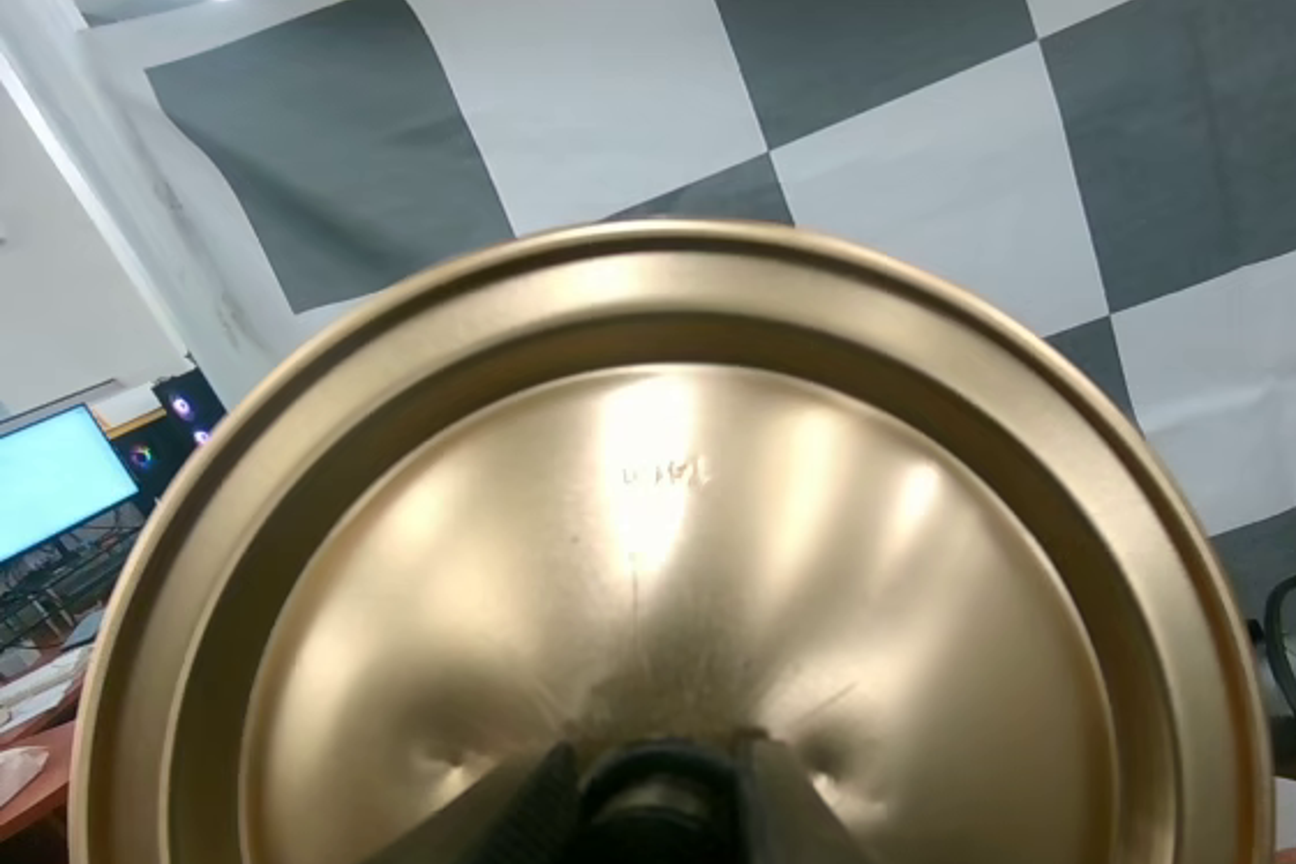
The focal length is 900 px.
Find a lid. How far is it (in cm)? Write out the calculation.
Position in the image: (613, 483)
Edges: (130, 564), (1256, 688)
Apparent size = √((1256 − 130)² + (688 − 564)²) = 1133 px
Physical size ≈ 18.3 cm
Distance from the camera = focal length × physical size ÷ apparent size = 900 × 18.3 ÷ 1133 = 14.5 cm
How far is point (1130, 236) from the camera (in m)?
0.516
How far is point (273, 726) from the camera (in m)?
0.151
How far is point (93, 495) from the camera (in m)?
3.266
